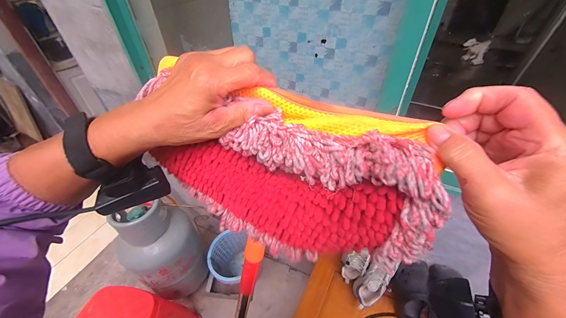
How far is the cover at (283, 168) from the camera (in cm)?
24.2
